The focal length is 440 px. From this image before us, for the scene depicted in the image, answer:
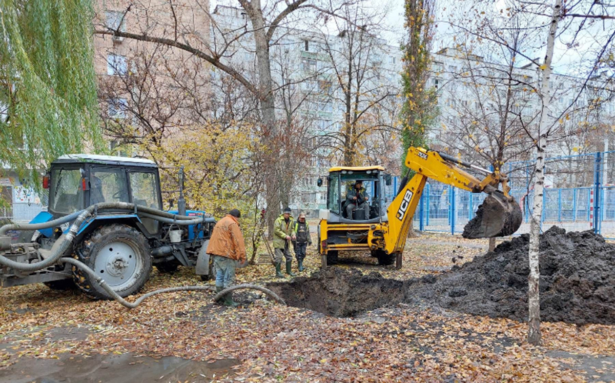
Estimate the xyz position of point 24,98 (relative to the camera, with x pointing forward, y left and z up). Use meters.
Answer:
(6.75, 4.38, 1.44)

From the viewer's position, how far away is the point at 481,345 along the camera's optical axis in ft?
16.8

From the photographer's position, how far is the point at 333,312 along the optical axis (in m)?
7.57

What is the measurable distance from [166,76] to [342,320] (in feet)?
48.4

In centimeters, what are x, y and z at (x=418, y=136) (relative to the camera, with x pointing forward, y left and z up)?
(1753, -449, 221)

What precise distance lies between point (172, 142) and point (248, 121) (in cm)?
429

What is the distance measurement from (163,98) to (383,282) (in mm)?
11441

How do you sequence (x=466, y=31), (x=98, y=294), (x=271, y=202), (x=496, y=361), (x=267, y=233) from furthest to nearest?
(x=267, y=233), (x=271, y=202), (x=98, y=294), (x=466, y=31), (x=496, y=361)

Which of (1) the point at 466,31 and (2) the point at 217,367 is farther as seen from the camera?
(1) the point at 466,31

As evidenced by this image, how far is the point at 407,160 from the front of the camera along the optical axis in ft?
30.9

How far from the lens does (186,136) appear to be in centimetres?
1212

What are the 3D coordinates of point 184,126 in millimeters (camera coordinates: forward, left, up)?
(16016, 4515, 2394)

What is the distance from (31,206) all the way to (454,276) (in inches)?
883

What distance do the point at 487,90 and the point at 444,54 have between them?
54.4 inches

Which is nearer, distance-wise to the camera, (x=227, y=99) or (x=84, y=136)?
(x=84, y=136)

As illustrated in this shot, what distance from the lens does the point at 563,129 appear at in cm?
966

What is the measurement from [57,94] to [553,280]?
8827 millimetres

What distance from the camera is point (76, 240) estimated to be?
707cm

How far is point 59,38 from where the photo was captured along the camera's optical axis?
25.5ft

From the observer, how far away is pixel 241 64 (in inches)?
931

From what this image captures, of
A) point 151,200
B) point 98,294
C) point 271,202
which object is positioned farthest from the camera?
point 271,202

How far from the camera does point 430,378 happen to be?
4.24m
